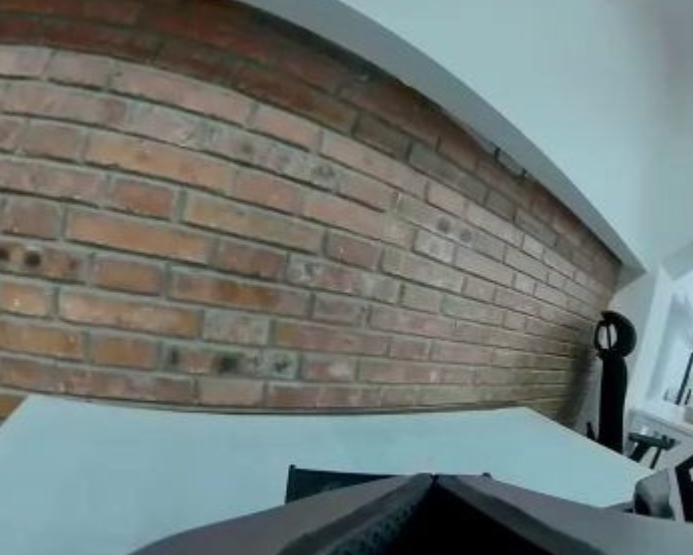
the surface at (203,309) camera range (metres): 0.500
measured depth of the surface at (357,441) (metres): 0.485
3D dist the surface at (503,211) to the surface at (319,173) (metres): 0.490
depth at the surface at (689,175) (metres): 0.816
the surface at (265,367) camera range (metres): 0.543
